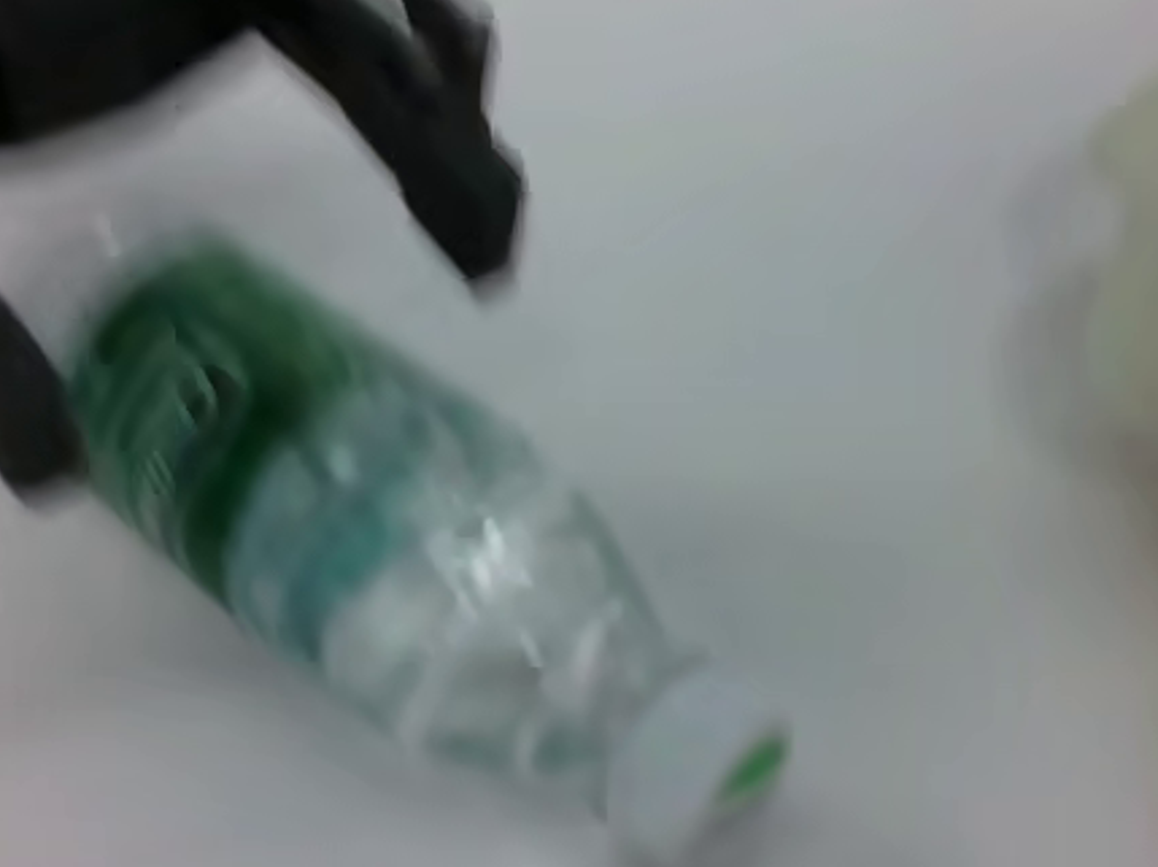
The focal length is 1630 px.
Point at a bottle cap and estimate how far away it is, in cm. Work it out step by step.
Location: (700, 757)
Opposite edges: (620, 839), (761, 697)
Apparent size = √((761 − 620)² + (839 − 697)²) = 200 px
Actual size ≈ 3.3 cm
Distance from the camera = focal length × actual size / apparent size = 1630 × 3.3 / 200 = 26.9 cm
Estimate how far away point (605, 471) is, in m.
0.362
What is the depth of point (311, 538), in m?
0.288
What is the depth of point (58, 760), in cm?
31.8
